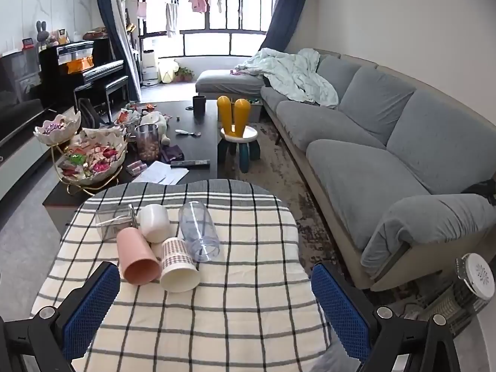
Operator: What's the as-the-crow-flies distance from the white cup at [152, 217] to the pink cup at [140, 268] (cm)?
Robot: 11.3 centimeters.
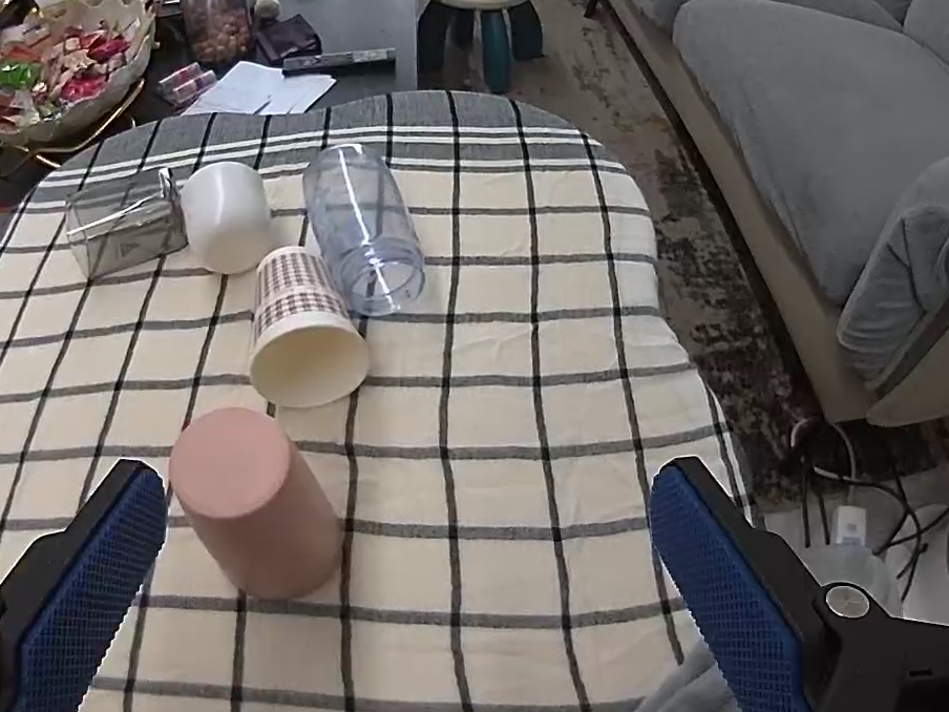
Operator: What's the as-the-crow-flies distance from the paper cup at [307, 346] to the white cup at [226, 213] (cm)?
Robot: 13.7 centimeters.
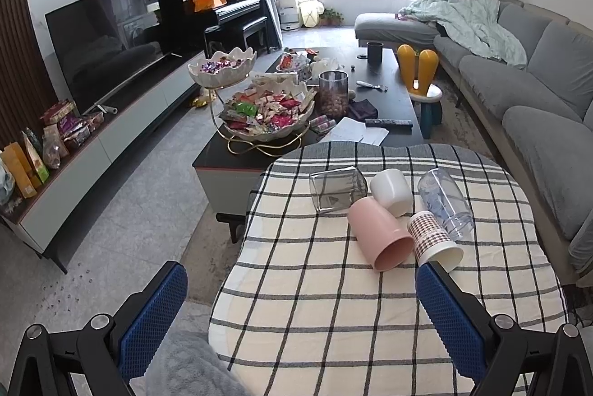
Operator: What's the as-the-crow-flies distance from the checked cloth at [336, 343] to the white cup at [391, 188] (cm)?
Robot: 26.4 centimeters.
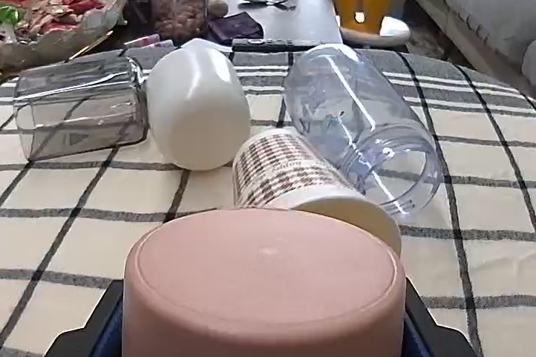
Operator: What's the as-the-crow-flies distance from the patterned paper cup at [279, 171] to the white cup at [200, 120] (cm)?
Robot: 9.1 centimeters.
